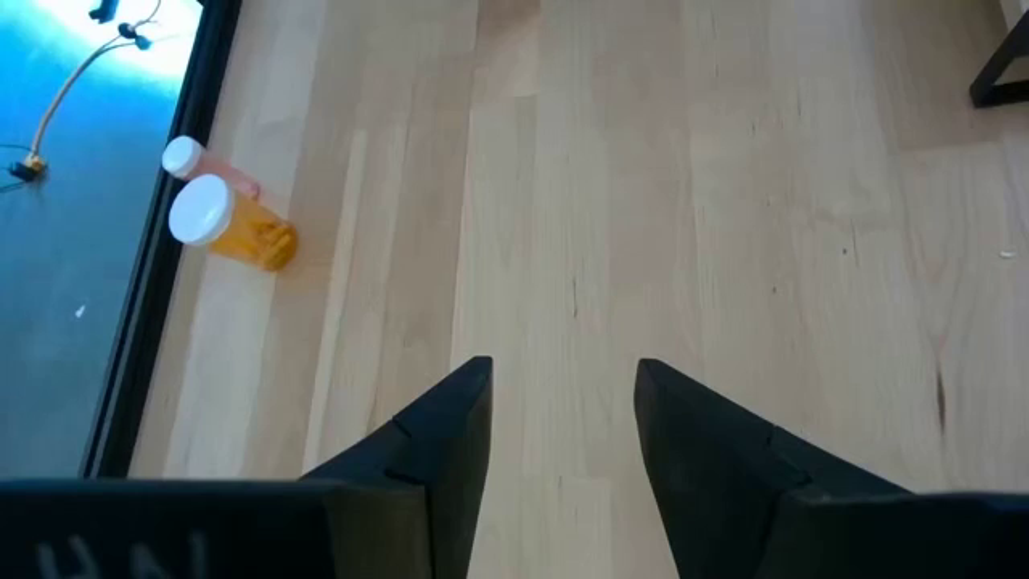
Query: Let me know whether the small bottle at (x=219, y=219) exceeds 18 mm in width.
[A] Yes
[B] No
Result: A
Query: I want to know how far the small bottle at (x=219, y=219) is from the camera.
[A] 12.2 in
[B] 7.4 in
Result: A
